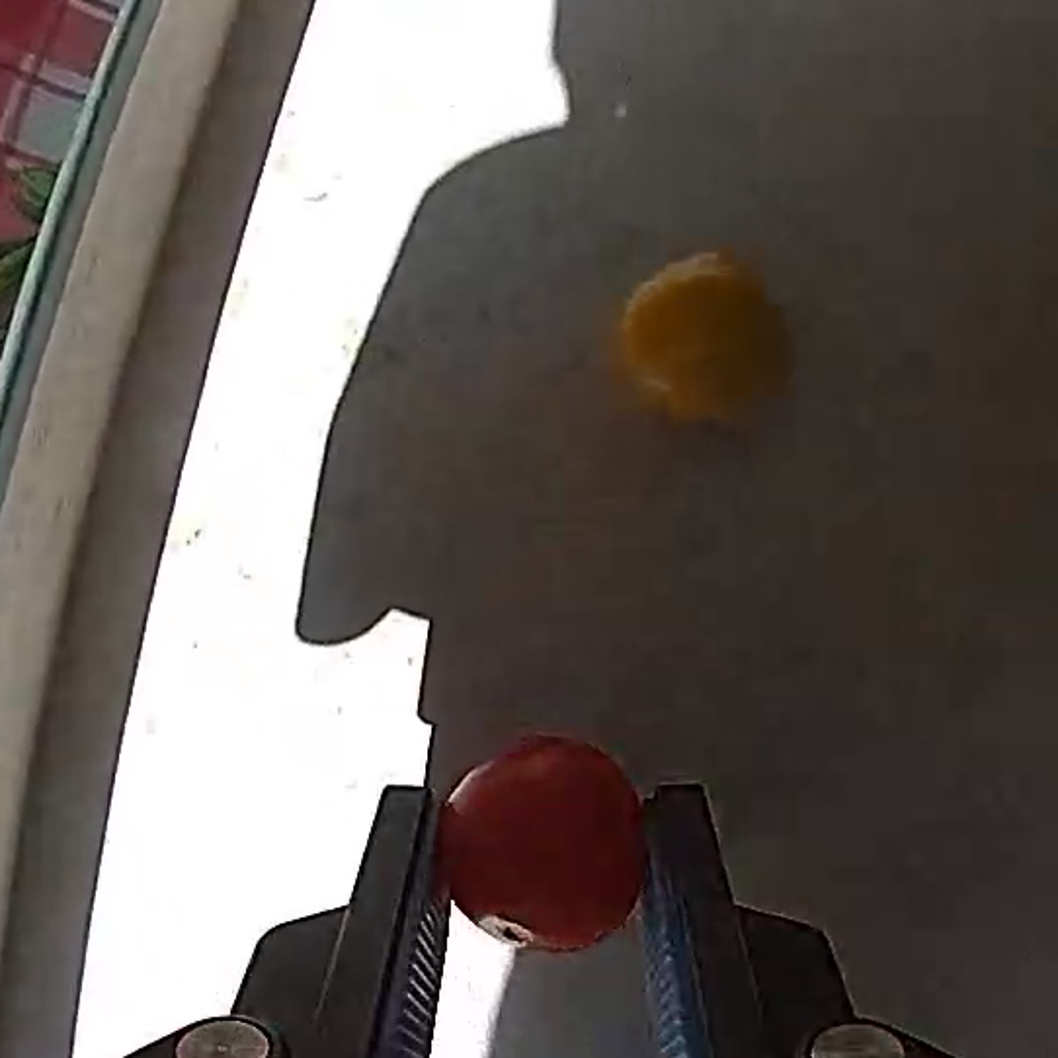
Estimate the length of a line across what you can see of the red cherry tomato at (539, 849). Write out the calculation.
Physical size ≈ 2.2 cm
Endpoints: (527, 945), (554, 736)
Size in the image = sqrt((554 - 527)^2 + (945 - 736)^2) = 211 px
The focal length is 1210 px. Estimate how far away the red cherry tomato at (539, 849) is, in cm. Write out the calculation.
Depth = focal length * physical size / size in the image = 1210 * 2.2 / 211 = 12.6 cm
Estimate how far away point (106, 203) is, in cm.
12.3
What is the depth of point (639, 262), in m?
0.151
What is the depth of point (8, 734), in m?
0.125
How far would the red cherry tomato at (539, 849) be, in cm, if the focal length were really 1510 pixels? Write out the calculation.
Depth = focal length * physical size / size in the image = 1510 * 2.2 / 211 = 15.7 cm
